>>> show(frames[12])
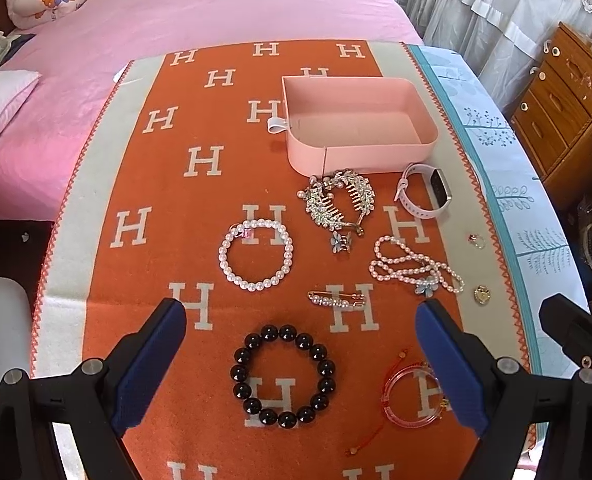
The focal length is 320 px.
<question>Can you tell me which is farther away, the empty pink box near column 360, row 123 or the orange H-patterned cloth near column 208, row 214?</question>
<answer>the empty pink box</answer>
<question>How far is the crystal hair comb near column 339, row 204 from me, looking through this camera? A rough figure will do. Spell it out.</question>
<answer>thirty-three centimetres</answer>
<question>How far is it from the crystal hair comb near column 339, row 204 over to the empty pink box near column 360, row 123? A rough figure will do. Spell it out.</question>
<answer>thirteen centimetres</answer>
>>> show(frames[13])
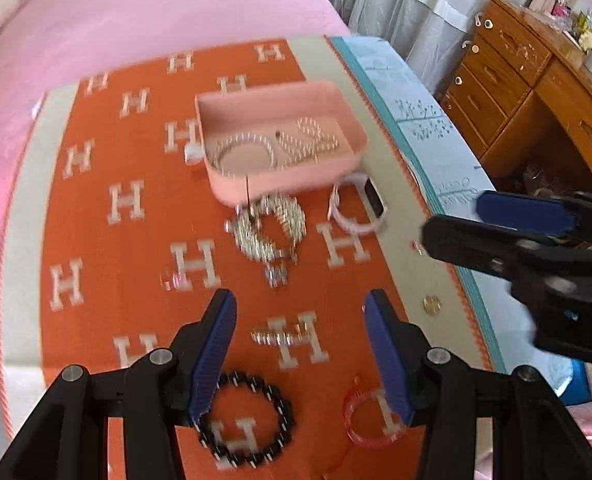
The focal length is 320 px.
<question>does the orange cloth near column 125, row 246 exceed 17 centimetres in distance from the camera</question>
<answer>yes</answer>
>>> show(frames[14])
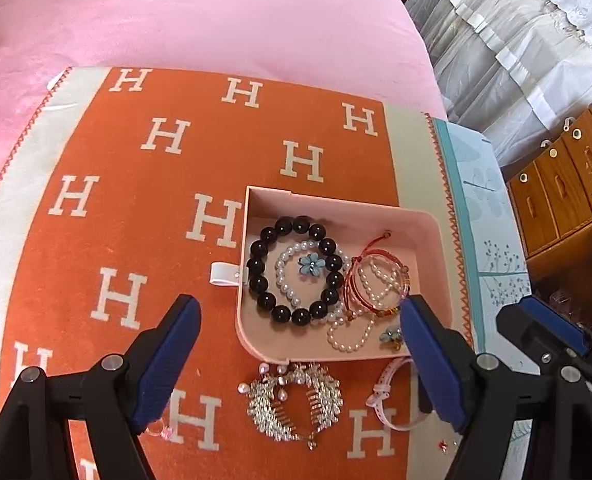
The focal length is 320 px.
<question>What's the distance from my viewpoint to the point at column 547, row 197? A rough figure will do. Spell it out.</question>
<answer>eighty-six centimetres</answer>
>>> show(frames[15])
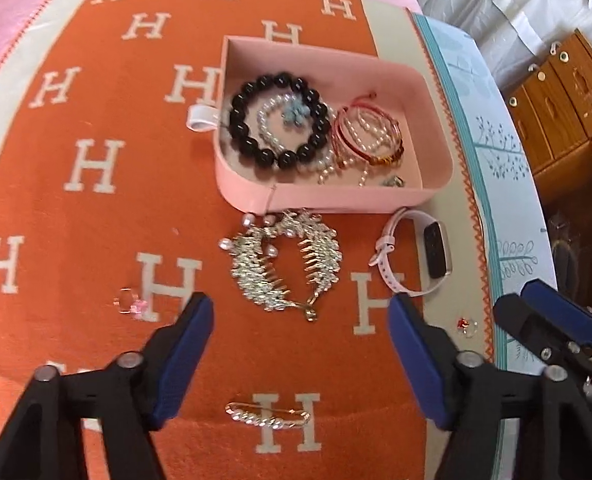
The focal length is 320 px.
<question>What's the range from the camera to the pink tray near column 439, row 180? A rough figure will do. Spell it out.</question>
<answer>twenty-three centimetres</answer>
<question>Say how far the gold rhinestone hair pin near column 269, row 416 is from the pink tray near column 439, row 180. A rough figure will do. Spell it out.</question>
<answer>twenty-two centimetres</answer>
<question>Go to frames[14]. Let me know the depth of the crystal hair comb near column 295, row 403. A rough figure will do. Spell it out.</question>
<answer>twenty-three centimetres</answer>
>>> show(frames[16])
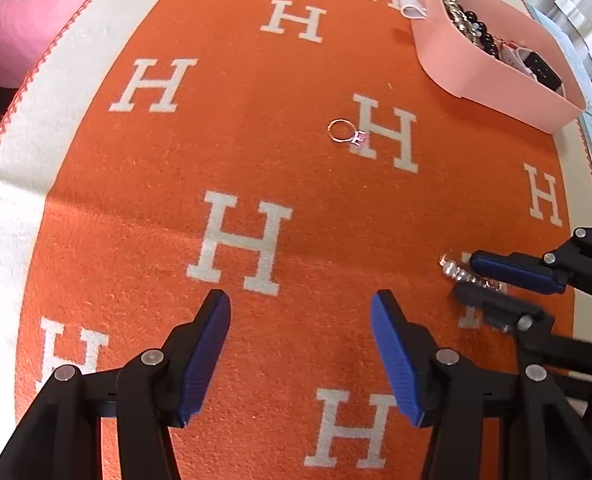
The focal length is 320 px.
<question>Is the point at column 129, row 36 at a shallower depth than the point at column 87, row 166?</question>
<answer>no</answer>
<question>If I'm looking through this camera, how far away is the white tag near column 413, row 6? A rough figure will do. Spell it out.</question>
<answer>eighteen centimetres</answer>
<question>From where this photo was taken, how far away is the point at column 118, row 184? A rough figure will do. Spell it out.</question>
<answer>fifteen centimetres</answer>
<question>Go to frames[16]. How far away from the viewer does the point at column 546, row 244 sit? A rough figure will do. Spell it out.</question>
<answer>nineteen centimetres</answer>
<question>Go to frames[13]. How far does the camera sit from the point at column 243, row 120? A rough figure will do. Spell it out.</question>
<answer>thirty-seven centimetres</answer>
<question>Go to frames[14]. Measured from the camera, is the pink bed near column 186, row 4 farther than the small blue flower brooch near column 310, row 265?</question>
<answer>yes</answer>
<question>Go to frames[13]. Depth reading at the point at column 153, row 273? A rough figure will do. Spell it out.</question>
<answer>twenty-nine centimetres</answer>
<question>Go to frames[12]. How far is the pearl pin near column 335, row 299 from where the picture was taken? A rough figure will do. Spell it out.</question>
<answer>twenty-nine centimetres</answer>
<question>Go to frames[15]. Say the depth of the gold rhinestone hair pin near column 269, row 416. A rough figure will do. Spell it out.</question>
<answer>nineteen centimetres</answer>
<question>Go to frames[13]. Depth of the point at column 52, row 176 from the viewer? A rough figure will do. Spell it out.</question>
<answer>thirty-two centimetres</answer>
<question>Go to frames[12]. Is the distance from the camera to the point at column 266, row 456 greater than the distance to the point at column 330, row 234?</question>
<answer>no</answer>
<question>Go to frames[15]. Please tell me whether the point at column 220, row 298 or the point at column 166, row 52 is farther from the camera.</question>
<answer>the point at column 166, row 52</answer>
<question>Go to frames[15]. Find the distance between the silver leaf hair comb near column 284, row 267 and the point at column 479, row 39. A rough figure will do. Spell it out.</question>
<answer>one hundred thirty-one centimetres</answer>
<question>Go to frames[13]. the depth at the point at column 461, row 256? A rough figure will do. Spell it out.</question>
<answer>twelve centimetres</answer>
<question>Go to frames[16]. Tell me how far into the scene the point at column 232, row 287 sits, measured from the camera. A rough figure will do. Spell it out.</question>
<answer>fifteen centimetres</answer>
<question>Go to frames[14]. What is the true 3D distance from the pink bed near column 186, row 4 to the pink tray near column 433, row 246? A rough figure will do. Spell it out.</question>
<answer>eighty-two centimetres</answer>
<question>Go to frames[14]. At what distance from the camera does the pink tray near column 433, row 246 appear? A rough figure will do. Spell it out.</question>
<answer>twenty-eight centimetres</answer>
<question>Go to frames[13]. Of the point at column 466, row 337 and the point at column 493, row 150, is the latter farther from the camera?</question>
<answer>yes</answer>
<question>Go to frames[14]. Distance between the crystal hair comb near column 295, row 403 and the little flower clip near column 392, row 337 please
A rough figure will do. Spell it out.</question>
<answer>ten centimetres</answer>
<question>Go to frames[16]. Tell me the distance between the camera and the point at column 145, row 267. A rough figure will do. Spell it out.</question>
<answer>fourteen centimetres</answer>
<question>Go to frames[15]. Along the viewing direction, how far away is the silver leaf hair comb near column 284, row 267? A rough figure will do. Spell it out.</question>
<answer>twenty-two centimetres</answer>
